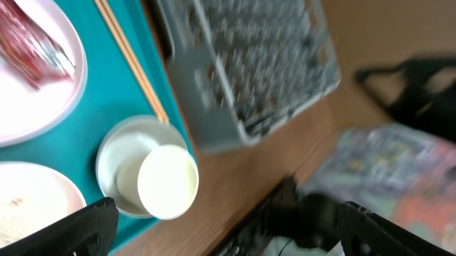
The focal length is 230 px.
1. Compute the x-y correction (gripper frame, no approach) needed to point the gripper at the red wrapper. Give it in m.
0.207 metres left, 0.038 metres up.
2. What advance is still needed to bring the fingertips level with the plate located at (33,110) in m?
0.154 metres.
3. sideways move needed to align with the plate located at (33,110) in m?
0.205 metres left.
4. Ignoring left-right and up-down, how far ahead of the fingers along the gripper's axis is the red wrapper in m?
0.181 metres.
